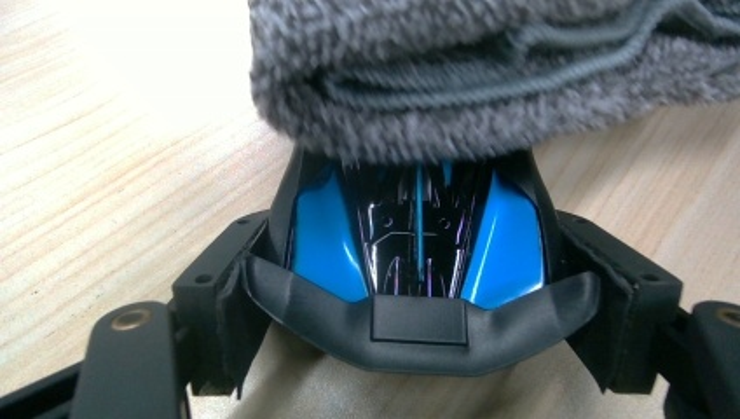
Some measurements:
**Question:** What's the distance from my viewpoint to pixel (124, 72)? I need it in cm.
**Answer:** It's roughly 15 centimeters from the lens.

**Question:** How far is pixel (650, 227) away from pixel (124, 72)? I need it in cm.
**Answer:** That's roughly 19 centimeters.

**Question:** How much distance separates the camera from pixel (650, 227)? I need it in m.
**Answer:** The camera is 0.11 meters from pixel (650, 227).

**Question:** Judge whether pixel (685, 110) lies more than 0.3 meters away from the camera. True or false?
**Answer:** false

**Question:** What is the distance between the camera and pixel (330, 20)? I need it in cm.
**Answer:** Pixel (330, 20) sits about 7 centimeters away.

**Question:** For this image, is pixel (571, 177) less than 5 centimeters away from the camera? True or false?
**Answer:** false

